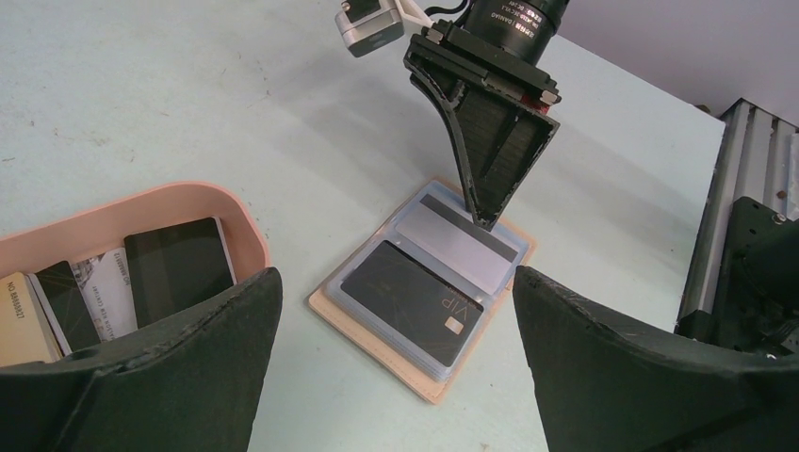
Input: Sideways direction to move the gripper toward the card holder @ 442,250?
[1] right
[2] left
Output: 1
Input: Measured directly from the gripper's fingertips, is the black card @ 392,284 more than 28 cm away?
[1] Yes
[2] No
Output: 2
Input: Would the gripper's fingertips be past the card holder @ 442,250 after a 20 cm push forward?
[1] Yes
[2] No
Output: 1
